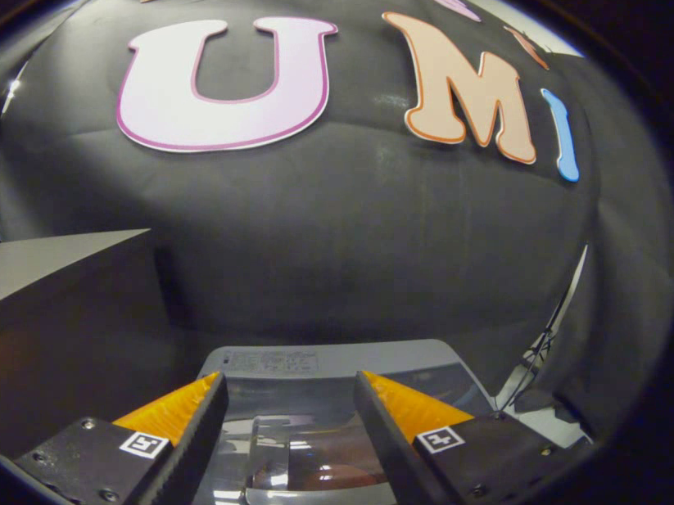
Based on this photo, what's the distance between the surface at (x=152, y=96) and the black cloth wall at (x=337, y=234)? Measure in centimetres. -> 30.6 cm
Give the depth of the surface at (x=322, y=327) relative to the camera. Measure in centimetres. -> 35.8 cm
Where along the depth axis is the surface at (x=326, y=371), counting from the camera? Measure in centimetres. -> 31.0 cm
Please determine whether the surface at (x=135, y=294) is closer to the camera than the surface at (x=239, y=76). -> yes
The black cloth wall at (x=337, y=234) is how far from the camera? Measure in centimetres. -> 31.7 cm
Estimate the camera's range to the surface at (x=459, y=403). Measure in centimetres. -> 25.8 cm
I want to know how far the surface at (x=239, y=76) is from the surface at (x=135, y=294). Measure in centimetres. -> 30.4 cm
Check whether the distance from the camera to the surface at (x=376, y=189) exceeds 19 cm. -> yes
